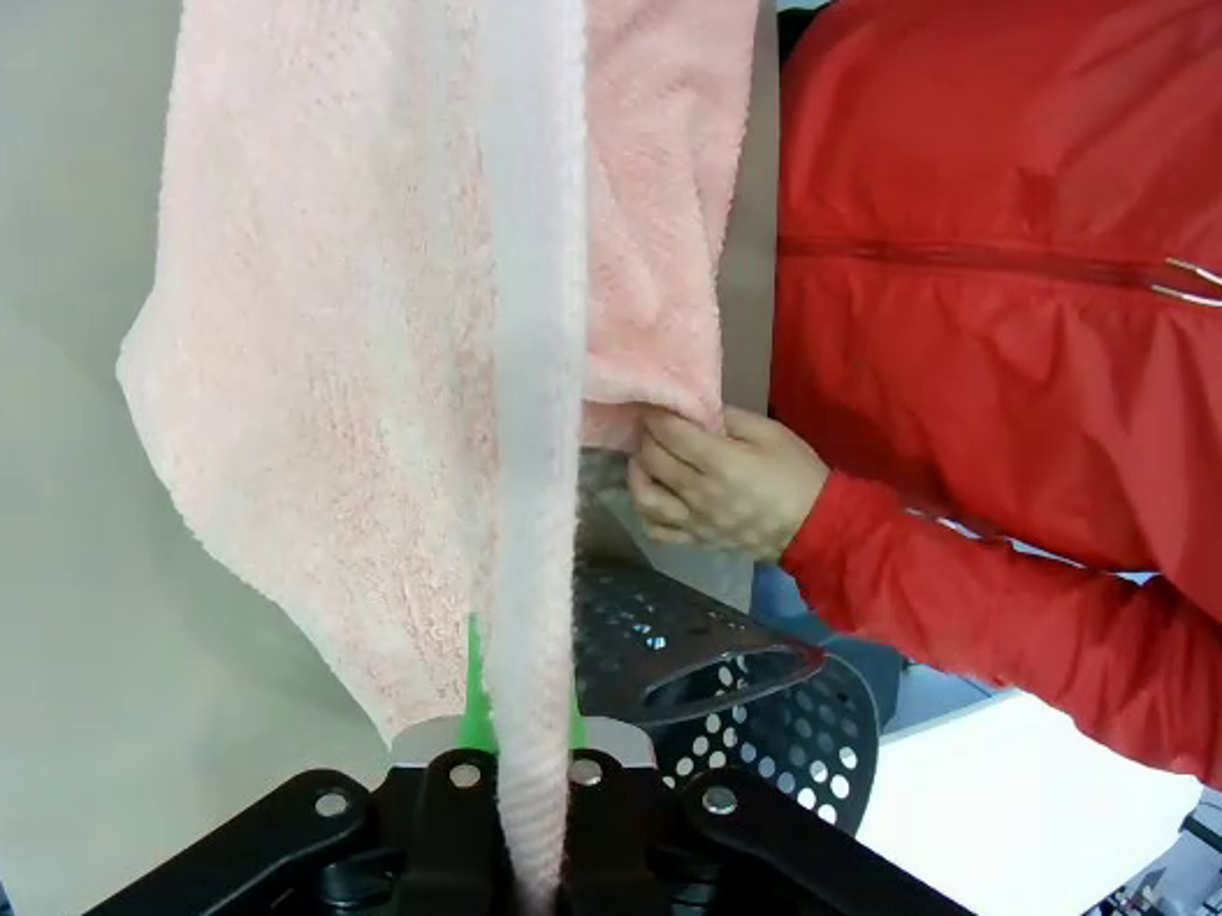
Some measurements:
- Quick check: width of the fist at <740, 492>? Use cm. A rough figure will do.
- 11 centimeters
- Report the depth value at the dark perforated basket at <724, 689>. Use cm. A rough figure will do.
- 39 centimeters
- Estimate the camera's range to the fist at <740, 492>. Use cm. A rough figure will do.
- 46 centimeters
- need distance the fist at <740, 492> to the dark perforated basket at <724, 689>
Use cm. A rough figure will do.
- 12 centimeters
